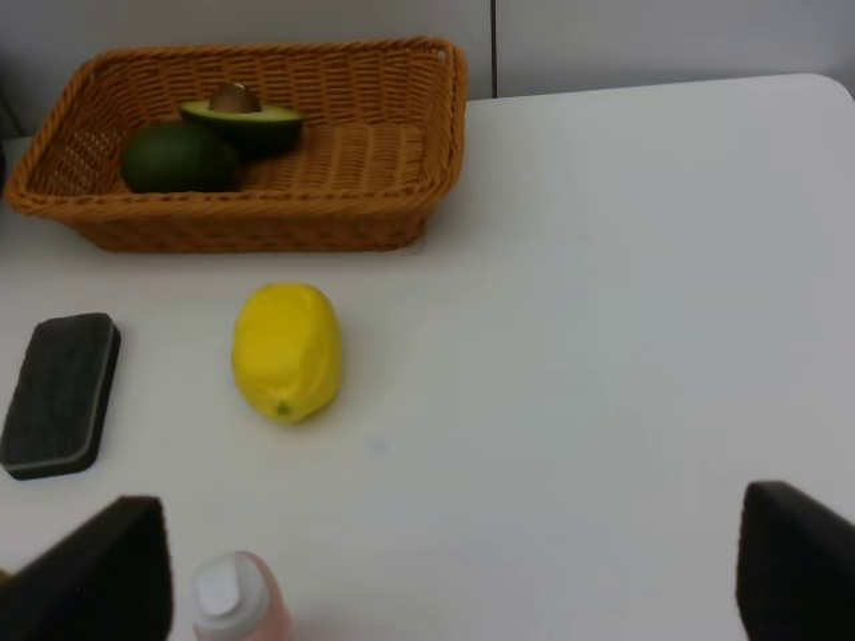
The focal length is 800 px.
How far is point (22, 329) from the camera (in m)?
0.514
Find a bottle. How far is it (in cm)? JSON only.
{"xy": [235, 600], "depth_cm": 27.4}
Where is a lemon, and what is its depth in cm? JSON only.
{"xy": [286, 353], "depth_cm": 42.2}
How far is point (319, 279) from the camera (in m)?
0.525
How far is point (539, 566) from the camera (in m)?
0.388
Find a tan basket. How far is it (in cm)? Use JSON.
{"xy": [381, 103], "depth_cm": 62.4}
